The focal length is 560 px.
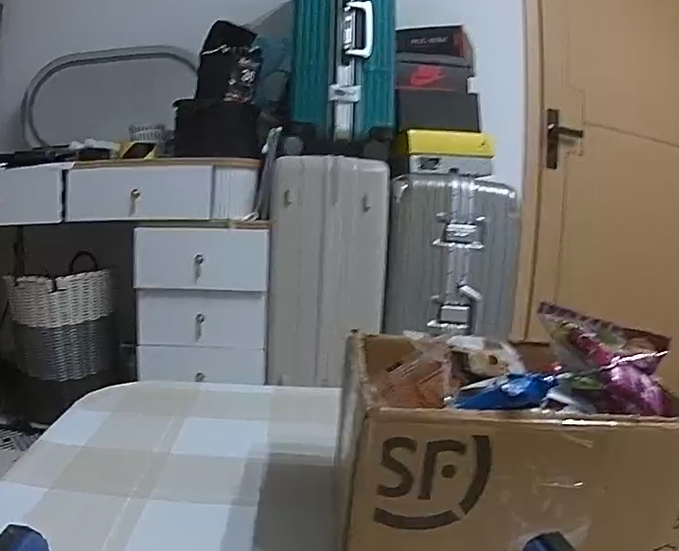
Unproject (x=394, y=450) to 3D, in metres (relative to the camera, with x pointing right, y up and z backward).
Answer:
(0.029, -0.089, -0.280)

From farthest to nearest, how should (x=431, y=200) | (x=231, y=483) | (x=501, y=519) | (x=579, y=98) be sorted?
(x=579, y=98) → (x=431, y=200) → (x=231, y=483) → (x=501, y=519)

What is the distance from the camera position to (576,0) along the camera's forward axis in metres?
2.272

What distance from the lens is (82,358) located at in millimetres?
1837

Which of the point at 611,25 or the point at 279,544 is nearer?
the point at 279,544

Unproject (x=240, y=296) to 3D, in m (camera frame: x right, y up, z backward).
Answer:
(-0.312, -0.062, -1.768)

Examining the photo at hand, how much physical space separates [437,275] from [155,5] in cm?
144.8

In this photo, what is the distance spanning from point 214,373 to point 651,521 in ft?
5.414

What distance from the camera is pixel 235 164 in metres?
1.730

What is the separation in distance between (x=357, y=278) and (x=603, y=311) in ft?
4.582

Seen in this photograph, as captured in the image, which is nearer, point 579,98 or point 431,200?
point 431,200

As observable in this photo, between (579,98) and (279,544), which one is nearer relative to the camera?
(279,544)

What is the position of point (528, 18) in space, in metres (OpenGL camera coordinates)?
(0.852, 1.172, -2.250)

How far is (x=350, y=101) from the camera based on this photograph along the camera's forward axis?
1.729 meters

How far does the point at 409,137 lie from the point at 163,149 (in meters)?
0.805

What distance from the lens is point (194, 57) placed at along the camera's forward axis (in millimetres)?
1885

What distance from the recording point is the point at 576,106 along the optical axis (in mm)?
2356

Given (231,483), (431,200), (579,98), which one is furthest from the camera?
(579,98)

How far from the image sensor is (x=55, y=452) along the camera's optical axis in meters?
0.454

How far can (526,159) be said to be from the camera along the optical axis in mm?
2363

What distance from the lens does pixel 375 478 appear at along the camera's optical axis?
0.283 m

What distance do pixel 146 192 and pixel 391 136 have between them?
31.60 inches

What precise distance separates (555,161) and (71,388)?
2.188 meters
